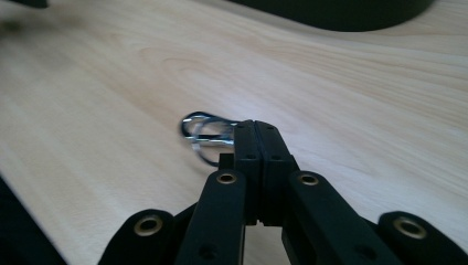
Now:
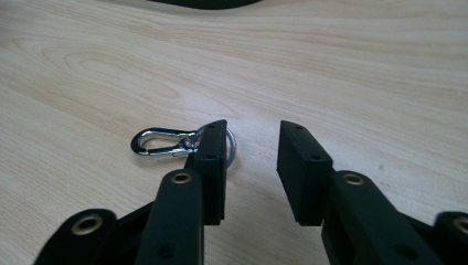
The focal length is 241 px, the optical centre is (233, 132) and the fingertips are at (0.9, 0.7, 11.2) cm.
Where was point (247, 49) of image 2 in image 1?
[377, 86]
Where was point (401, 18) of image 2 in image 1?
out of view
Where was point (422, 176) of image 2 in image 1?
out of view
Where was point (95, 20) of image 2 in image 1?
[196, 24]
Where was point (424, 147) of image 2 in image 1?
out of view
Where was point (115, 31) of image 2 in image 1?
[218, 40]
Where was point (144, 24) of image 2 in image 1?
[250, 37]
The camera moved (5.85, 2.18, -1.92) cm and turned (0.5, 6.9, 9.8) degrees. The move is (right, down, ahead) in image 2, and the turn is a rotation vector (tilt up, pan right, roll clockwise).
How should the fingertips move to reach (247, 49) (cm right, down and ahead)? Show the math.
Same point in image 1: (377, 86)
Lens distortion: small
With the camera's turn undone = (377, 86) rotated by (-0.5, -6.9, -9.8) degrees = (331, 71)
Disparity in x = 331 - 247 = 84 px
Pixels from centre = 331 - 233 = 98 px
Depth = (focal length · move right - pixels from centre · move ahead) / disparity = (241 · 5.85 - 98 · (-1.92)) / 84 = (1409.85 - (-188.16)) / 84 = 1598.01 / 84 = 19.0 cm
Right of the camera = (x - centre x) · depth / focal length = (247 - 233) · 19.0 / 241 = 1.1 cm
Down from the camera = (y - centre y) · depth / focal length = (49 - 132) · 19.0 / 241 = -6.5 cm
Offset = (right, down, depth) - fingertips = (1.1, -6.5, 19.0) - (0.9, 0.7, 11.2) = (0.2, -7.2, 7.8) cm
Between the fingers? no
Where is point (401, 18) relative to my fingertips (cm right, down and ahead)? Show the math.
Same point in image 1: out of view, so can't triangulate
Depth by eye ≈ 18.3 cm
Right of the camera ≈ 12.9 cm
Down from the camera ≈ -8.8 cm
Offset = (right, down, depth) - fingertips = (12.9, -8.8, 18.3) - (0.9, 0.7, 11.2) = (12.0, -9.5, 7.1) cm
Between the fingers? no
